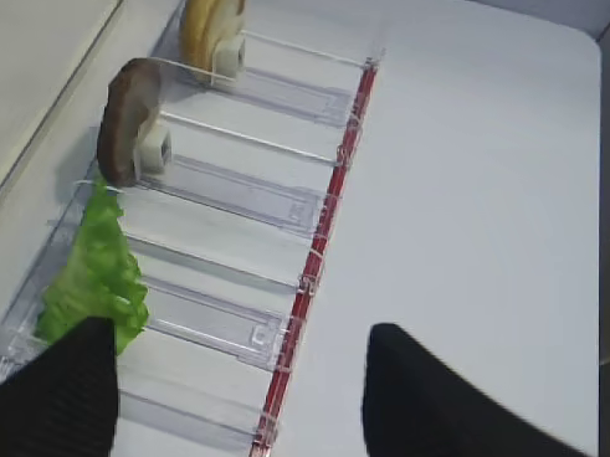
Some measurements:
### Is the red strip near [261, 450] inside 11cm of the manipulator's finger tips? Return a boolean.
False

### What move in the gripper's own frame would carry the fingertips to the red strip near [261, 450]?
Right: 0.9cm; down: 19.4cm; forward: 18.9cm

